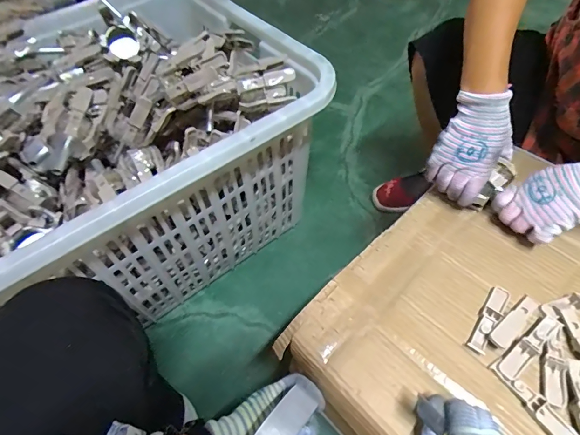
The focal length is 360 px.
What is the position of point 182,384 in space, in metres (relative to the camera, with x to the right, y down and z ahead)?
(-0.212, 0.330, 0.716)

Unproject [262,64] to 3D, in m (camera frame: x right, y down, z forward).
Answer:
(-0.045, -0.257, 0.608)

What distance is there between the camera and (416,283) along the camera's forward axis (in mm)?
482

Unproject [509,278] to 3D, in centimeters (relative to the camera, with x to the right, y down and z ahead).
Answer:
(29.0, 8.0, 47.8)

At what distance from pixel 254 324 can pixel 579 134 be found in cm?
69.5

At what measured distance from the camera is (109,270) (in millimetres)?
538

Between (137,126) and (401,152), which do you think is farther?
(401,152)

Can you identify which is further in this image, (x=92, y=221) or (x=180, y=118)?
(x=180, y=118)

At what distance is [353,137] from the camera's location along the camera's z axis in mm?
1083

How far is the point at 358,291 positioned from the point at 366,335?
0.059m

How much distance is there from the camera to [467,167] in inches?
19.37

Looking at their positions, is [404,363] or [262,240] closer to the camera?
[404,363]

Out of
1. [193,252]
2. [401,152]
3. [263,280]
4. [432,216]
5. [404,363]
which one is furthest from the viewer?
[401,152]

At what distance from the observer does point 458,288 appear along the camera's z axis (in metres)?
0.472

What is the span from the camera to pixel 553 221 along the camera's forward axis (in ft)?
1.518

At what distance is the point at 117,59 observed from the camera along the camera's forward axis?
690 mm

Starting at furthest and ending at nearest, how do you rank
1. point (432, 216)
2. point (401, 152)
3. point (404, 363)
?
point (401, 152)
point (432, 216)
point (404, 363)

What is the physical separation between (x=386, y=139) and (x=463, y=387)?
80.8 cm

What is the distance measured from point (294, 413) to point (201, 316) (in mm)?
468

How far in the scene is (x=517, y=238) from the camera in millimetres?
518

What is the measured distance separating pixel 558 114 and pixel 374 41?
3.132ft

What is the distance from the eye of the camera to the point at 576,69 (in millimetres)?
539

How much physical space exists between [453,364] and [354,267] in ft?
0.539
